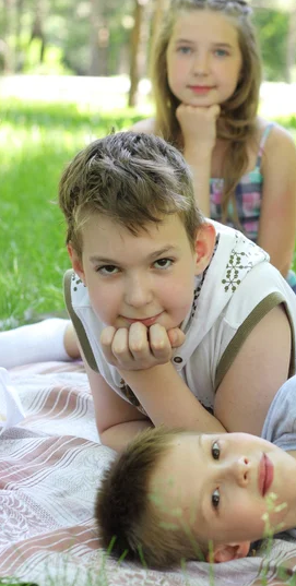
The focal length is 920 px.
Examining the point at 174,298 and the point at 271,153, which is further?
the point at 271,153

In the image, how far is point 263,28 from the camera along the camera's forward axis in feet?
137

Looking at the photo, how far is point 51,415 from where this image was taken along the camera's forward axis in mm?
3161

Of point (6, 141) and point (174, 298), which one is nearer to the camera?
point (174, 298)

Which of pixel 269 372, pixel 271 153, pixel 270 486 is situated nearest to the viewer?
pixel 270 486

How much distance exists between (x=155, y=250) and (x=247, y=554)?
0.74 meters

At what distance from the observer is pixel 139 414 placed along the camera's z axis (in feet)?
9.13

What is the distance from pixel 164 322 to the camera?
7.28 ft

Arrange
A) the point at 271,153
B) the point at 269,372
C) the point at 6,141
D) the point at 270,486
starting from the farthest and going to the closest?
1. the point at 6,141
2. the point at 271,153
3. the point at 269,372
4. the point at 270,486

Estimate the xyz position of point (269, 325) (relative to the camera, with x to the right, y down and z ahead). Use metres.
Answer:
(0.31, 0.08, 2.38)

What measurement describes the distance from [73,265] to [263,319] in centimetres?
51

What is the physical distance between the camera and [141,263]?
214cm

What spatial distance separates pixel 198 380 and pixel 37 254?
2.58 metres

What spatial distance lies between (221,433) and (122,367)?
29cm

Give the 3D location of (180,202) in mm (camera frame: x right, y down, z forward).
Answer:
(78, -215, 2179)

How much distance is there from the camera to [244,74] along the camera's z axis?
4.05 m

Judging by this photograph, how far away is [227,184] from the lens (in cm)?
391

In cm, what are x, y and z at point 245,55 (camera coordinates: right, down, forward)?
(43, -104, 402)

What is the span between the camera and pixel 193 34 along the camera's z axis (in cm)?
396

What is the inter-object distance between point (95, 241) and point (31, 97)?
15.4 metres

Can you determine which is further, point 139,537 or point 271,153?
point 271,153

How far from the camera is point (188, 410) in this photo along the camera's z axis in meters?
2.38

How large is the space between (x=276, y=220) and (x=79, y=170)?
181 centimetres
